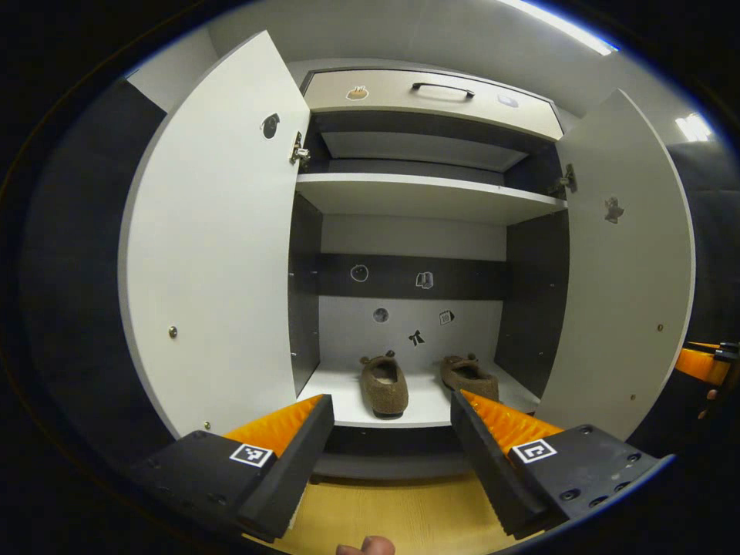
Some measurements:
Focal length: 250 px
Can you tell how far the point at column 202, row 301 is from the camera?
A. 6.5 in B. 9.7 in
A
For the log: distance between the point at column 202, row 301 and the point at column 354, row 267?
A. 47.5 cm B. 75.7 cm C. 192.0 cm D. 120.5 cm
A
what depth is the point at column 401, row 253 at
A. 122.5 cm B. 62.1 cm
B
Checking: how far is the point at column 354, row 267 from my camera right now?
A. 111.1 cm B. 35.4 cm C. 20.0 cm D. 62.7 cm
D
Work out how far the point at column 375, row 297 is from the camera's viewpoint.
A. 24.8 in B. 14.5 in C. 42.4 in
A
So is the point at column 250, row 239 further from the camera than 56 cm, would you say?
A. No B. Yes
A
